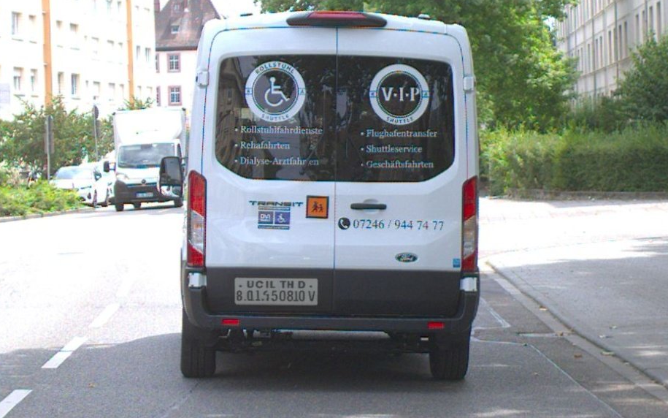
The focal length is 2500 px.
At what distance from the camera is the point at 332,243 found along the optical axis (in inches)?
628

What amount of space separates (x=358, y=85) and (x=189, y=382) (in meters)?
2.40

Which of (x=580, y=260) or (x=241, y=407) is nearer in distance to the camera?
(x=241, y=407)

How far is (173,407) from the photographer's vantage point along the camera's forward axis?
604 inches

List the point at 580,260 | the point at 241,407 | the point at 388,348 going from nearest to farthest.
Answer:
the point at 241,407 < the point at 388,348 < the point at 580,260

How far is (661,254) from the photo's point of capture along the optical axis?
31147mm

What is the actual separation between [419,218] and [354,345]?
1.39 meters

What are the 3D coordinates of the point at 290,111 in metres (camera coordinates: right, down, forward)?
(-0.28, -0.62, 15.98)

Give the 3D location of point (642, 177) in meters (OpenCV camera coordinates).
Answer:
(6.78, -0.69, 55.18)

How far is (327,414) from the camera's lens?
14919mm

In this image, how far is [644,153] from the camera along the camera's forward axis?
54.8 metres

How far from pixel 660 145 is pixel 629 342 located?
3423cm

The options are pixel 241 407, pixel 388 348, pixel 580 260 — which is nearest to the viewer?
pixel 241 407

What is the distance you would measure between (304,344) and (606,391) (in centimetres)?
206

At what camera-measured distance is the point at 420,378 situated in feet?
56.5

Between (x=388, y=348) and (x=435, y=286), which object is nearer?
(x=435, y=286)

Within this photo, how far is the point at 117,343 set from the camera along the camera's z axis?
66.4ft

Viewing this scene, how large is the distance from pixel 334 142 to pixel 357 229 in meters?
0.57

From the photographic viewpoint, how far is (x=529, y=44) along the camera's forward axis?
73.9 meters

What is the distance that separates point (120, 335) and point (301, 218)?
4988mm

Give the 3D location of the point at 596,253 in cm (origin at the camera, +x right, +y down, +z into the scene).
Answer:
(331, 56, 3168)

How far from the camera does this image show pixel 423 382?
17.2 metres
